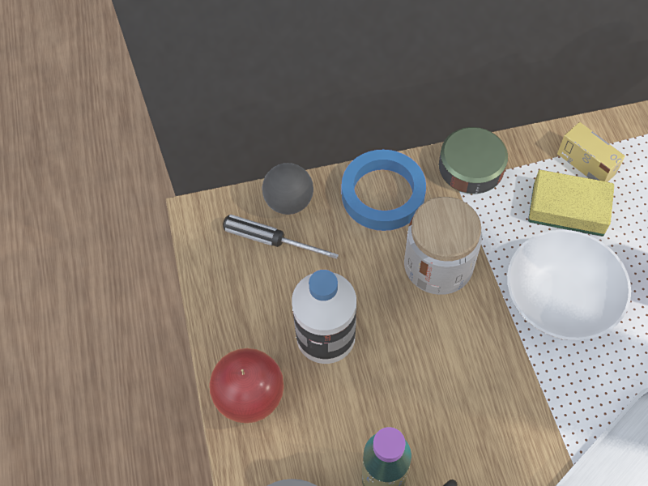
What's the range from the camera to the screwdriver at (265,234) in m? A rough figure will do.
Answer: About 1.07 meters.
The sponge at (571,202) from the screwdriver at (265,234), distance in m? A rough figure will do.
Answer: About 0.38 meters.
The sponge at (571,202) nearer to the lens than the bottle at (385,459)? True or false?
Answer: False.
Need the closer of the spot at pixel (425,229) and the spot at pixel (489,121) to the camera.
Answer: The spot at pixel (425,229).
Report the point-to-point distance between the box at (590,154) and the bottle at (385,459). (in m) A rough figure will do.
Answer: About 0.50 meters.
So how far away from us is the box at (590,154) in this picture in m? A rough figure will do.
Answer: About 1.09 meters.
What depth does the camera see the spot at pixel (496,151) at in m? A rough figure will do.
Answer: About 1.10 meters.
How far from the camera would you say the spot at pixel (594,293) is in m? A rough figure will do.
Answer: About 1.04 meters.
